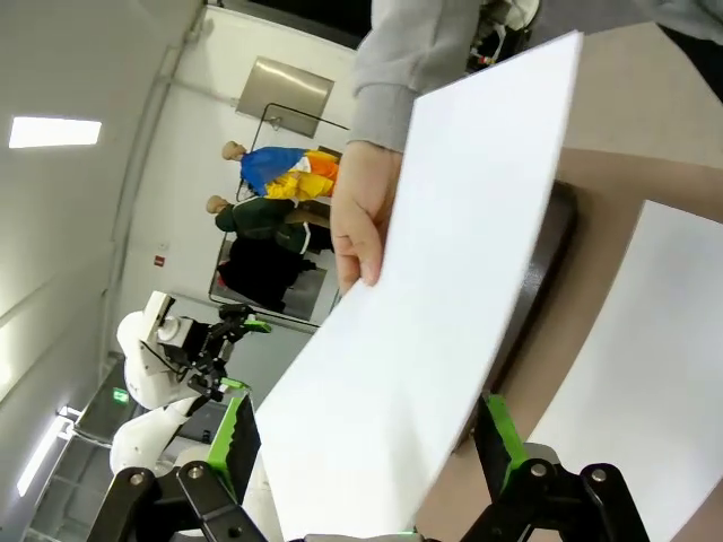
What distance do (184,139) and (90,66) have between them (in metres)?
1.606

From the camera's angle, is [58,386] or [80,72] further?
[58,386]

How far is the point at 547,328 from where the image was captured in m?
0.442

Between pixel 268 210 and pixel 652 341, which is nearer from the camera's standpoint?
pixel 652 341

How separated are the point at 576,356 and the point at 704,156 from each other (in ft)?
3.970

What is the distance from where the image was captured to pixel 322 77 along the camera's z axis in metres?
3.733

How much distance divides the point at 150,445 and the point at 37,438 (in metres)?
3.045

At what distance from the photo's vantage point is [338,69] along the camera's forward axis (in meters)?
3.743

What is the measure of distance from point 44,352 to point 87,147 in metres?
1.671

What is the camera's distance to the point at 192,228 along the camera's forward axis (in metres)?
3.989

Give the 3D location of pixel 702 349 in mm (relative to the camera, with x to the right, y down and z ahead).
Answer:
(273, 53, 245)

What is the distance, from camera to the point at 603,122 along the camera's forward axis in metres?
1.505

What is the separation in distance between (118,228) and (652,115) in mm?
4321

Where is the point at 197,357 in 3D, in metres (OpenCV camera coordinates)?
(-0.254, 0.113, 0.580)

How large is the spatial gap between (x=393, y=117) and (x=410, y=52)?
0.172 ft

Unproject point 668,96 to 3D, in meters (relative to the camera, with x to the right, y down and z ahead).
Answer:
(1.181, -0.726, 1.143)

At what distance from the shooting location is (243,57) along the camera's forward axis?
11.608 ft

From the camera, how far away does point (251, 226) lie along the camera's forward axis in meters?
3.307

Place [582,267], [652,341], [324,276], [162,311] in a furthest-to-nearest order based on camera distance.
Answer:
[324,276]
[162,311]
[582,267]
[652,341]

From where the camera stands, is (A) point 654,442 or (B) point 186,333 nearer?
(A) point 654,442

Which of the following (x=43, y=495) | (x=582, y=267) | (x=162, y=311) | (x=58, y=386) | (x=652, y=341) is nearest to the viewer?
(x=652, y=341)

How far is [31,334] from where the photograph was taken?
2264mm

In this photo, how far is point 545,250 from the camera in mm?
474
